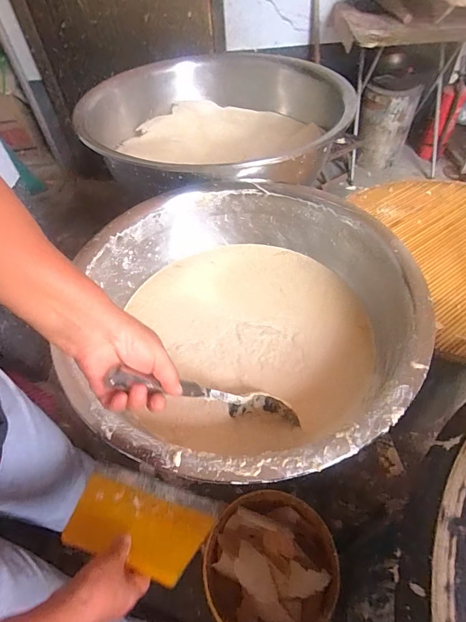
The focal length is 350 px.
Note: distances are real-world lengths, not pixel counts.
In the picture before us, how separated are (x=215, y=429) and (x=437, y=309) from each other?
49.5cm

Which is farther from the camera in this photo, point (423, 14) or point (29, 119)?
point (29, 119)

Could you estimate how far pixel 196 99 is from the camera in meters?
1.129

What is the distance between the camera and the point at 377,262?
619mm

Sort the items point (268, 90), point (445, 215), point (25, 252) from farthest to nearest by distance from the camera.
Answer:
point (268, 90) > point (445, 215) > point (25, 252)

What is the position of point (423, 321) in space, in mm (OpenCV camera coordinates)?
(260, 14, 484)

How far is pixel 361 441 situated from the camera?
0.396 metres

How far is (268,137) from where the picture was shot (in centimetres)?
106.9

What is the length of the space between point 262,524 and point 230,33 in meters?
2.336

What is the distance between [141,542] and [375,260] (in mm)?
554

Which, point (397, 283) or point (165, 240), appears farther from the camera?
point (165, 240)

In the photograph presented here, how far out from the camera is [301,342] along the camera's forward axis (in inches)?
24.19

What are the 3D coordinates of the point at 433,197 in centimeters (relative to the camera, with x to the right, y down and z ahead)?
(51.5, -29.1, 91.0)

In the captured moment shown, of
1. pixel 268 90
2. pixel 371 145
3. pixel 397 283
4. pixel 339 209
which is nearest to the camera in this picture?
pixel 397 283

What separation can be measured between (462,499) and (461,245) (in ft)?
2.149

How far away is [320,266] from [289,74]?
689mm

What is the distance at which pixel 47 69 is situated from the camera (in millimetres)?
1715

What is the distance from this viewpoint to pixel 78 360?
0.312 m

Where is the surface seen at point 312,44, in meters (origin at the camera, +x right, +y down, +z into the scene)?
(0.407, -1.353, 1.802)

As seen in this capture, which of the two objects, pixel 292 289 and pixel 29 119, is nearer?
pixel 292 289

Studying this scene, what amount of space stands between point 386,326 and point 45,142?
6.960ft

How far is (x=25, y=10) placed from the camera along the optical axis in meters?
1.542

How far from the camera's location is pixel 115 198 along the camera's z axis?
6.956ft
